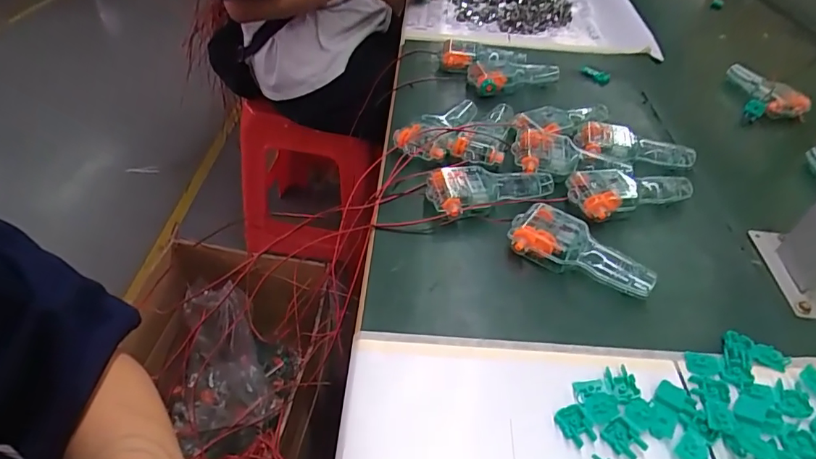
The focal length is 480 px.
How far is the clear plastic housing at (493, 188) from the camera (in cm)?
48.1
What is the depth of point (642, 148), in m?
0.523
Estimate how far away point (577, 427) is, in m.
0.318
